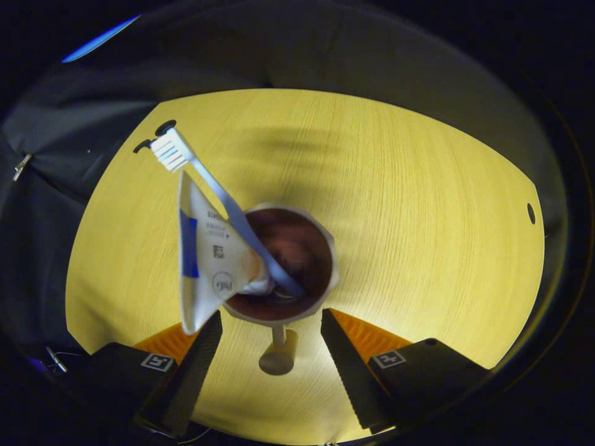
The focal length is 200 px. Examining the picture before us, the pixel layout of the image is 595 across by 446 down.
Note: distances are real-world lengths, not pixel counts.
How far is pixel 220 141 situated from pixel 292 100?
0.512 feet

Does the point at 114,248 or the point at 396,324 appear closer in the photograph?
the point at 396,324

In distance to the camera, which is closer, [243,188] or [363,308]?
[363,308]

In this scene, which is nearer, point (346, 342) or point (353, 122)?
point (346, 342)

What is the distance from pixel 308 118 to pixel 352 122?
0.073 meters

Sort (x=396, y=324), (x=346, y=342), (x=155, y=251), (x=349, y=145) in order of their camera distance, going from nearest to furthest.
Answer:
(x=346, y=342) < (x=396, y=324) < (x=155, y=251) < (x=349, y=145)

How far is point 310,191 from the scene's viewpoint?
0.244m

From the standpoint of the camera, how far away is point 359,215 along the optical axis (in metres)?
0.233

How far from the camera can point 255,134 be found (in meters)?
0.274

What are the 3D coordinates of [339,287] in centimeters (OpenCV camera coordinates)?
(4.9, 8.1, 21.1)

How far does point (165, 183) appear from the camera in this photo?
0.838ft

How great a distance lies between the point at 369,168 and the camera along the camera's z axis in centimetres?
25.2

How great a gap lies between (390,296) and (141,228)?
1.196 feet

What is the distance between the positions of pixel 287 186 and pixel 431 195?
0.688 ft

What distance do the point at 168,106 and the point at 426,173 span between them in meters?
0.557

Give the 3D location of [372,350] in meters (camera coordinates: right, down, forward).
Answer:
(0.042, 0.073, 0.076)

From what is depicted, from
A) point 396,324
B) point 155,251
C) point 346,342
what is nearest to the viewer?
point 346,342

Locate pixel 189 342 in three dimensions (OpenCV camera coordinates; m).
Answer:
(-0.056, 0.075, 0.078)

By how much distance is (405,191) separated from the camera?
0.241 meters

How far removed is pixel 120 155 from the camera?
28.6cm

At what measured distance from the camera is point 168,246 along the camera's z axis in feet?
0.739

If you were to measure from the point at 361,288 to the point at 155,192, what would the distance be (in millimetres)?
332

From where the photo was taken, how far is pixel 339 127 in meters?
0.272
